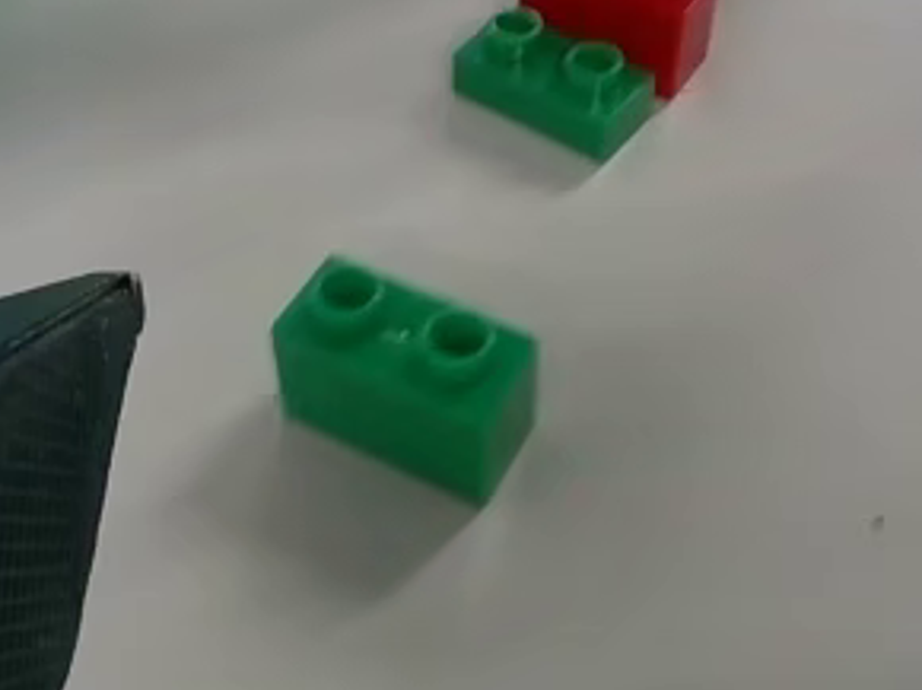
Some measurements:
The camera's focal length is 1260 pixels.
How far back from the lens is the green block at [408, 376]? 0.161 meters.
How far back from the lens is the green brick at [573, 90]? 0.212 meters.
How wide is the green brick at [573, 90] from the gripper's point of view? 0.016 meters.
